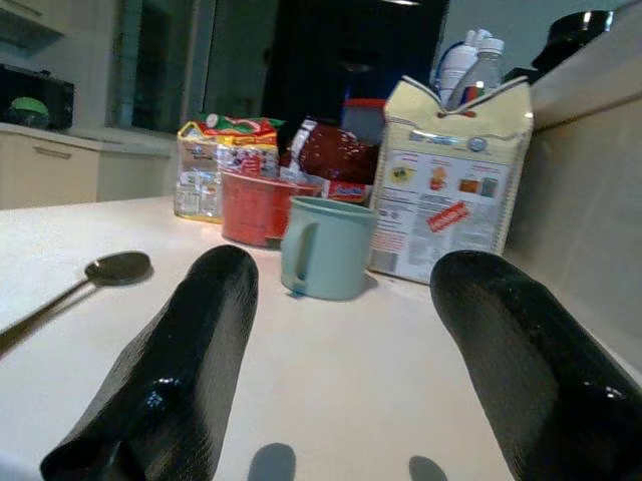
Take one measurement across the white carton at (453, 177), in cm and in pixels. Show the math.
Actual span ≈ 15.0 cm
Edge pixels: (378, 166), (517, 188)
Apparent span = √((517 − 378)² + (188 − 166)²) = 141 px
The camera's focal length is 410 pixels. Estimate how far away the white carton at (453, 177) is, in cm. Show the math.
Distance = focal length × actual span / apparent span = 410 × 15.0 / 141 = 43.6 cm
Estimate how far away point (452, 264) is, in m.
0.095
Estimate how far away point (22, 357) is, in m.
0.196
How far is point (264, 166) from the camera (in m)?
0.591
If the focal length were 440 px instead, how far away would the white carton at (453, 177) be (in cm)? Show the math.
Distance = focal length × actual span / apparent span = 440 × 15.0 / 141 = 46.8 cm
